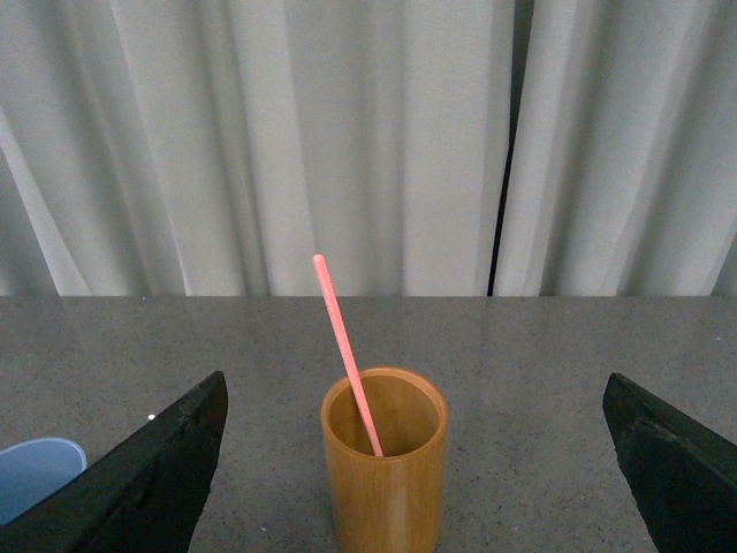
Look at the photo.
Give the pixel coordinates of the blue cup. Not visible? Then just say "skip".
=> 33,476
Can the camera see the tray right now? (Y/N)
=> N.
If you measured straight from the point at 146,445 to the chopstick at 346,355 with a ruler, what would you get? Reply in plain English. Not visible? Then just say "skip".
=> The segment joining the point at 146,445 and the chopstick at 346,355 has a length of 0.242 m.
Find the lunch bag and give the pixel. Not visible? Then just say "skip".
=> skip
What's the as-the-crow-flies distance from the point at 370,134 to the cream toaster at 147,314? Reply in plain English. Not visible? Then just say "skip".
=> skip
